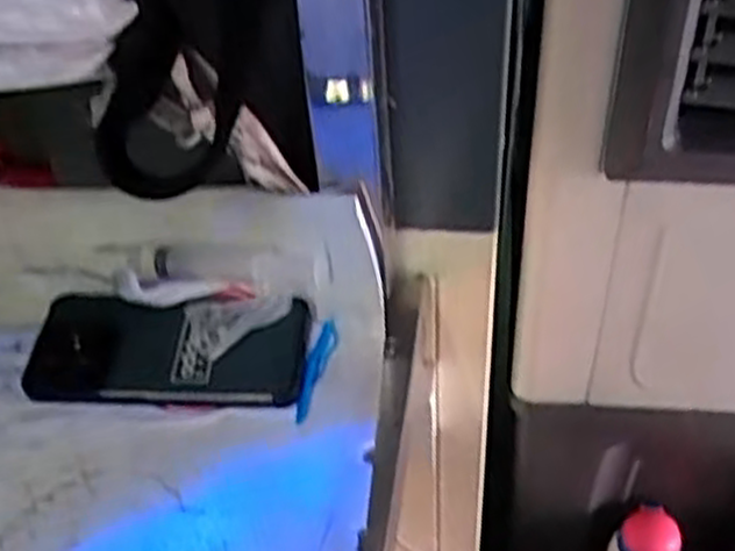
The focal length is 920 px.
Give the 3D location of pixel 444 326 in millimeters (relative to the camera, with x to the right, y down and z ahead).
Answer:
(58, 38, 685)

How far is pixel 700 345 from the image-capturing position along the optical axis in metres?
0.772

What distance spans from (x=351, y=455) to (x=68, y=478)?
0.160 meters

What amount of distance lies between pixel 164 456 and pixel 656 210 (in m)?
0.391

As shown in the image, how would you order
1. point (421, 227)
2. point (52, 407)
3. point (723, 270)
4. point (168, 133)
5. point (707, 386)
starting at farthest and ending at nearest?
point (707, 386)
point (723, 270)
point (421, 227)
point (52, 407)
point (168, 133)

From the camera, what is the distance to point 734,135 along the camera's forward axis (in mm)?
618

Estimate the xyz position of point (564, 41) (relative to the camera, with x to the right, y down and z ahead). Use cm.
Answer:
(13.0, -15.4, 61.0)

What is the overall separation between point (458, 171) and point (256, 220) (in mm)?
140

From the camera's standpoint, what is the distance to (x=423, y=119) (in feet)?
1.930

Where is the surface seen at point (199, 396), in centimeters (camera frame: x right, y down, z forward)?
(-9.9, 7.3, 55.3)

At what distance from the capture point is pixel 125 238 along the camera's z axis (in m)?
0.620

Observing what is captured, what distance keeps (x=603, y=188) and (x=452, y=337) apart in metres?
0.156

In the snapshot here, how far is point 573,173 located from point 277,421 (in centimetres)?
28.2

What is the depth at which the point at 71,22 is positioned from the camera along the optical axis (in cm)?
37.7

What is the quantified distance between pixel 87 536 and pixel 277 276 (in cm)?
19.2

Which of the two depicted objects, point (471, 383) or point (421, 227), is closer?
point (421, 227)

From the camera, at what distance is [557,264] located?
732mm

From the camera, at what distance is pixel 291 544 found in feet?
1.611

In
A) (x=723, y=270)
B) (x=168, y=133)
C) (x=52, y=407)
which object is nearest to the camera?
(x=168, y=133)

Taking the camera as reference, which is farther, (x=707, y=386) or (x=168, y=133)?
(x=707, y=386)

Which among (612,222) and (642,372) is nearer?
(612,222)

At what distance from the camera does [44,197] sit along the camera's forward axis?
24.98 inches

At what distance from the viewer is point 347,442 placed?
0.541 metres
